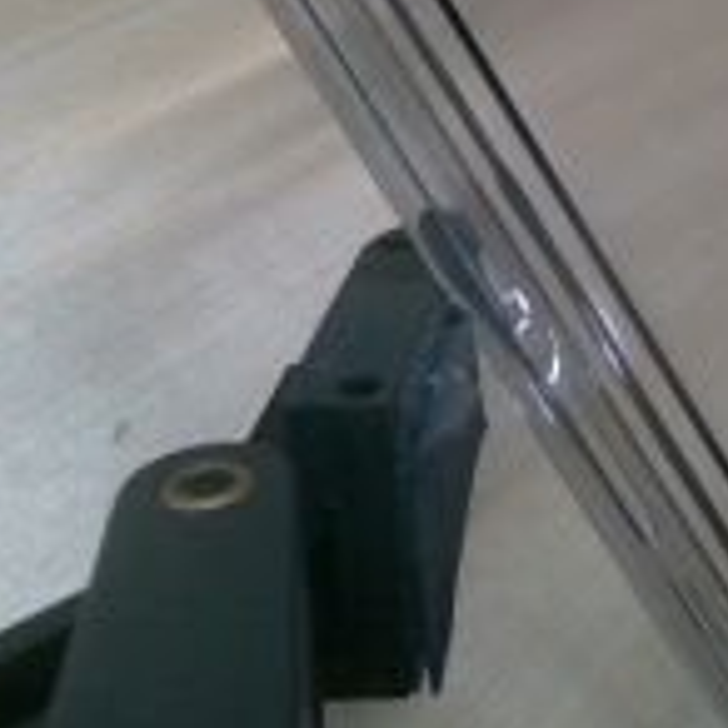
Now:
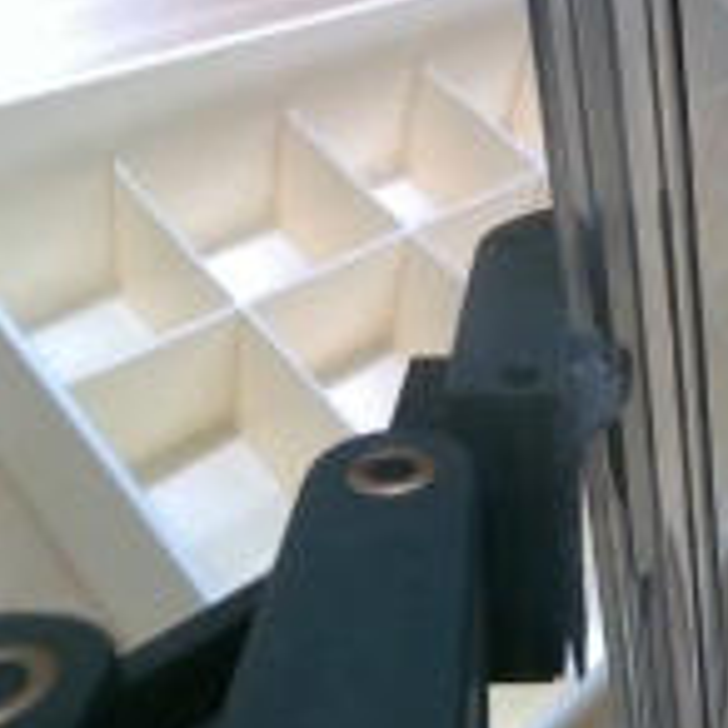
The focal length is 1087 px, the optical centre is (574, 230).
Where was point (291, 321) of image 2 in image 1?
out of view
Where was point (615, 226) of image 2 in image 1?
moved
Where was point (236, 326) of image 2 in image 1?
out of view
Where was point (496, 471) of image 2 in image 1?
on the gripper
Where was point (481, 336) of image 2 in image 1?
on the gripper
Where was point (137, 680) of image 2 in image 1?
on the gripper
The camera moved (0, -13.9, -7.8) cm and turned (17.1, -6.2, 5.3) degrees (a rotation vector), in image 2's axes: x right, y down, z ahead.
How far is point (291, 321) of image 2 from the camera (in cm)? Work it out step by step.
Same point in image 1: out of view, so can't triangulate
Estimated depth ≈ 29.6 cm
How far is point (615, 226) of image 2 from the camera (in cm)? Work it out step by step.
Same point in image 1: it moved, so can't triangulate
Estimated depth ≈ 8.3 cm
